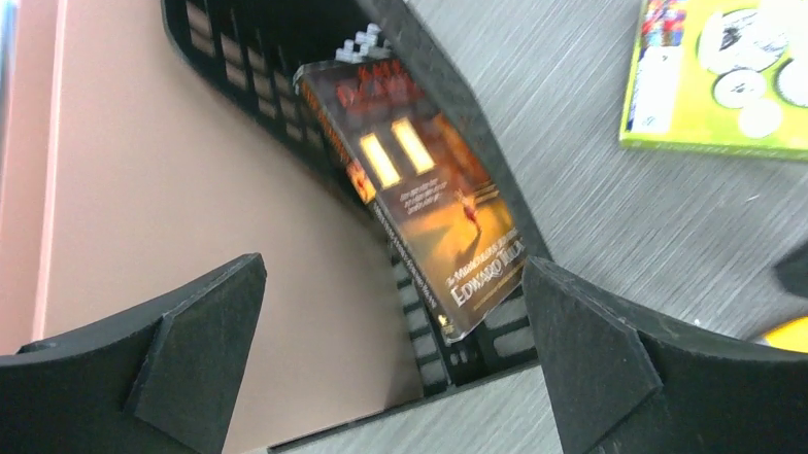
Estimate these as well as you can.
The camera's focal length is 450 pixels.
Q1. Relative to where the hand is now, is the dark book at 426,186 left or right?
A1. right

Q2. In gripper-forward terms, how far away is the dark book at 426,186 from the tips? Use millimeters. No need to be exact.
A2. 127

